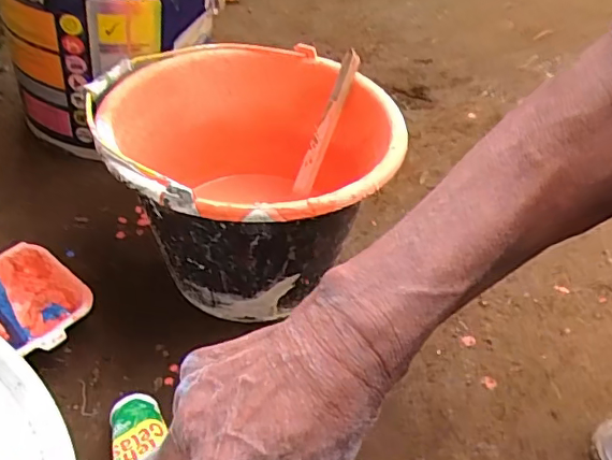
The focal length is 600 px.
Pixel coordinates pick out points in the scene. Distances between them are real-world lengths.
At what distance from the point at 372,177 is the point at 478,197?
0.781 ft

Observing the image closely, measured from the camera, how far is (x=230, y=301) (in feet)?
2.02

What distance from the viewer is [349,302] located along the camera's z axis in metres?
0.27

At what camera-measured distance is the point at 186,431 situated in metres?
0.25

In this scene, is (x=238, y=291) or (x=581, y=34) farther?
(x=581, y=34)

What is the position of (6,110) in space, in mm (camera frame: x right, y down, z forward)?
(-472, -189, 948)

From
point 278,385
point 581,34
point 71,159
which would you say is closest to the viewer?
point 278,385

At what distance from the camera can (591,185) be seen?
0.28m

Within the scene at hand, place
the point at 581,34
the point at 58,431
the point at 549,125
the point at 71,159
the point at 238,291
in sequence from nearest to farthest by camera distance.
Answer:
1. the point at 549,125
2. the point at 58,431
3. the point at 238,291
4. the point at 71,159
5. the point at 581,34

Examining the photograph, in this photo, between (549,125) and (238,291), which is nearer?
(549,125)

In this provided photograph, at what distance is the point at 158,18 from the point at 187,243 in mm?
343

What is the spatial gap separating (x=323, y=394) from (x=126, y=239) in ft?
1.81

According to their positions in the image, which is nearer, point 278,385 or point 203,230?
point 278,385

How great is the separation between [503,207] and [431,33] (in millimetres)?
1071

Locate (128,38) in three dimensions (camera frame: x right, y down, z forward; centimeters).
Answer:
(-21.9, -23.6, 74.2)

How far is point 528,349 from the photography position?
2.103 feet

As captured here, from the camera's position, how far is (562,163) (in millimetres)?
274

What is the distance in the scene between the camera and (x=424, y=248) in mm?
272

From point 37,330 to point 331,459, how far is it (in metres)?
0.47

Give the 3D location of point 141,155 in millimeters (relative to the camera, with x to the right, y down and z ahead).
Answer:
(-175, -79, 638)

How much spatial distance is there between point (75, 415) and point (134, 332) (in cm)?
10.1

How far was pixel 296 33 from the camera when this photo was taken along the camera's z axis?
127.0cm

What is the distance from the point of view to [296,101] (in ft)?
2.34
